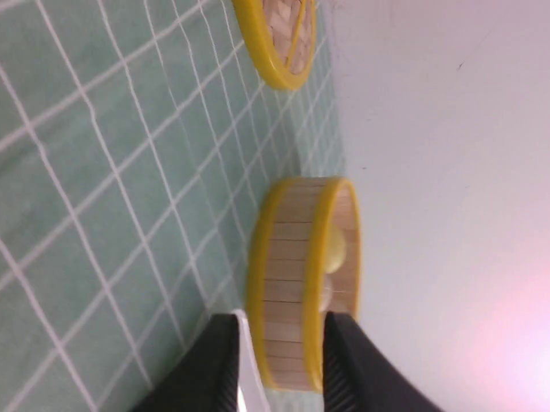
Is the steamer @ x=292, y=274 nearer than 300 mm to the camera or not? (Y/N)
N
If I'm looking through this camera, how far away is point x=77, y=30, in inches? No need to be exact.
9 in
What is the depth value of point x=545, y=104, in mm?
738 mm
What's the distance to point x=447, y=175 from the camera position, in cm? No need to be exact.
84 cm
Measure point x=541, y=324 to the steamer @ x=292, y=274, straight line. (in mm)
709 mm
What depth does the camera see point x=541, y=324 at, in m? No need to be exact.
0.94 m
